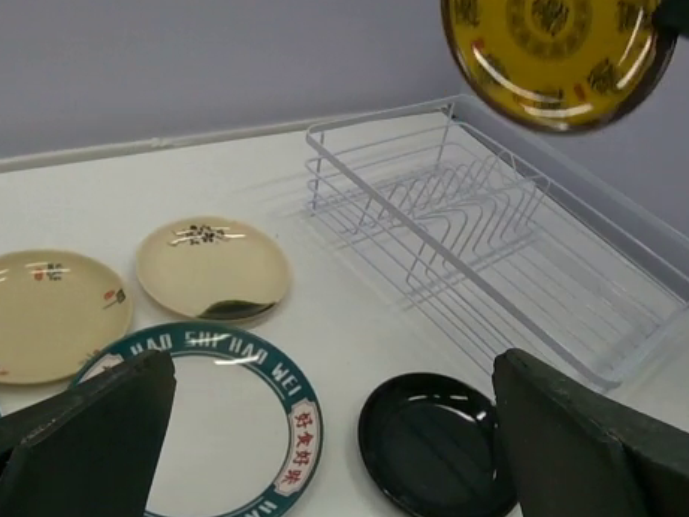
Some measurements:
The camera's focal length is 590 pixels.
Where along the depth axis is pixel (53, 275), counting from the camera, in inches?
Its depth is about 20.9 in.

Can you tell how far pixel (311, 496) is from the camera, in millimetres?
Estimated at 437 mm.

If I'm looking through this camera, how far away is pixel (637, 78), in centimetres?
Approximately 33.1 cm.

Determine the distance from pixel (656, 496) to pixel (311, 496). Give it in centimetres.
Just about 40.5 cm.

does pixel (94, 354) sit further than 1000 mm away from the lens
nope

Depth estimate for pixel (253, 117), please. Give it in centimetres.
I'd estimate 83.3 cm.

